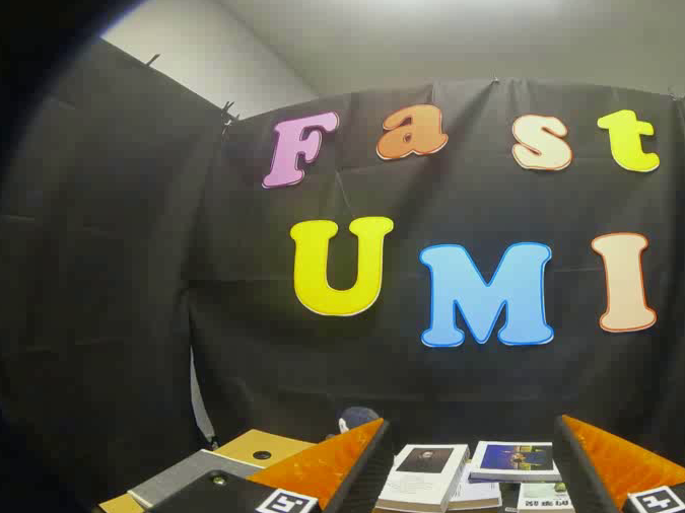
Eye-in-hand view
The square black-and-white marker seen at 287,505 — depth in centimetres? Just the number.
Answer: 6.7
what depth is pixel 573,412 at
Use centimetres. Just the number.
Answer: 58.9
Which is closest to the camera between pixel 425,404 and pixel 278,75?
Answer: pixel 425,404
